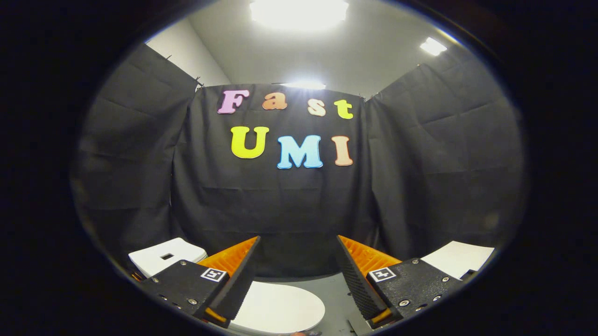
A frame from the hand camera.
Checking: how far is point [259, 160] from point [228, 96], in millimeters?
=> 888 millimeters
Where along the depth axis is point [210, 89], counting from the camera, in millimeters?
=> I'd estimate 1167 millimeters.
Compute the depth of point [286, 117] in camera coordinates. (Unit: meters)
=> The camera is 1.362 meters from point [286, 117].
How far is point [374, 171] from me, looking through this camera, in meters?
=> 1.188 meters or so.
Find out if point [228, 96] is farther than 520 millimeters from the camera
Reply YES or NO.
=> YES.
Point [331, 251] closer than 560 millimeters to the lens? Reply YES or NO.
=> NO.
